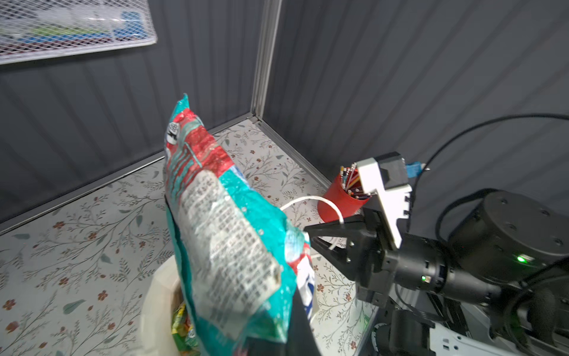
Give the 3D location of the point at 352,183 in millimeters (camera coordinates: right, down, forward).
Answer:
(195, 15, 578)

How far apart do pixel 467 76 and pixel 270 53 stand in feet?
1.794

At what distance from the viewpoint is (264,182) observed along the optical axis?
2.156 feet

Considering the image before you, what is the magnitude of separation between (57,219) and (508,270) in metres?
0.769

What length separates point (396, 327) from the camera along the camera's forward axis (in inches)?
15.74

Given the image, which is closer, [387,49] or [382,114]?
[387,49]

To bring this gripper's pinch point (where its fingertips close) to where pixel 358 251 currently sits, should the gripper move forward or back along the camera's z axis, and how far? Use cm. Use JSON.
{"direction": "forward", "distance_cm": 13.7}

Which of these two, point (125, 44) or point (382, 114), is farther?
point (382, 114)

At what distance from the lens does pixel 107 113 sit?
18.40 inches

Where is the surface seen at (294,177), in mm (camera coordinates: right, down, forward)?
(34, -2, 699)

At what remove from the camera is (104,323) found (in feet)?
1.259

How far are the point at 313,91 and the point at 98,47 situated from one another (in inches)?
20.45

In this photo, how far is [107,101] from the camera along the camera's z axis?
0.453 m

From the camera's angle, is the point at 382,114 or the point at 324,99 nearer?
the point at 382,114

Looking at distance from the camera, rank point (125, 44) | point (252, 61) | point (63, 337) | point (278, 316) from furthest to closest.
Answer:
point (252, 61) > point (63, 337) > point (125, 44) > point (278, 316)

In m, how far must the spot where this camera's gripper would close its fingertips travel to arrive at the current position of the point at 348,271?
0.176

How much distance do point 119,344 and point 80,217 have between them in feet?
0.943

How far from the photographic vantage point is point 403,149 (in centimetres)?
54.3

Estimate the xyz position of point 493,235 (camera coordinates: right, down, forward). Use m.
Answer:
(0.173, 0.045, 0.165)

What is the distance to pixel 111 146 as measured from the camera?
521mm

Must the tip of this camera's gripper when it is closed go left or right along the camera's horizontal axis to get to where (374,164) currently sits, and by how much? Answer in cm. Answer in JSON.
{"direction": "right", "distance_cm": 9.4}

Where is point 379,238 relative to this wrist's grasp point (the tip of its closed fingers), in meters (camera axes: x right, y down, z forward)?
(0.106, 0.012, 0.129)

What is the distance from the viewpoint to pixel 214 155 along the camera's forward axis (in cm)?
9.3

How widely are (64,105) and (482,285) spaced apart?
0.718 metres

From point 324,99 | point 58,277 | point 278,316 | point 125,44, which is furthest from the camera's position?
point 324,99

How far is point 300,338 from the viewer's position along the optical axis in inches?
2.41

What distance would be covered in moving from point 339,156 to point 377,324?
1.509 feet
